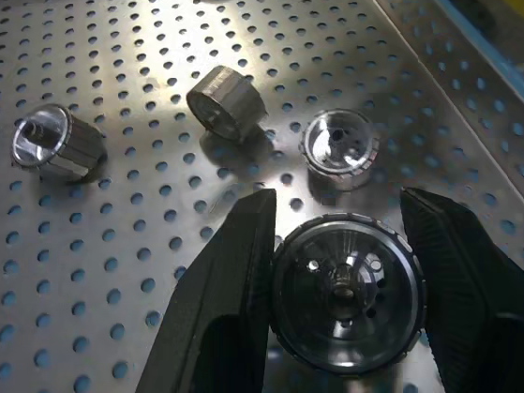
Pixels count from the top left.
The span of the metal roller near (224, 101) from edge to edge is 3 cm.
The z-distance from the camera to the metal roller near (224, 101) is 18 cm.
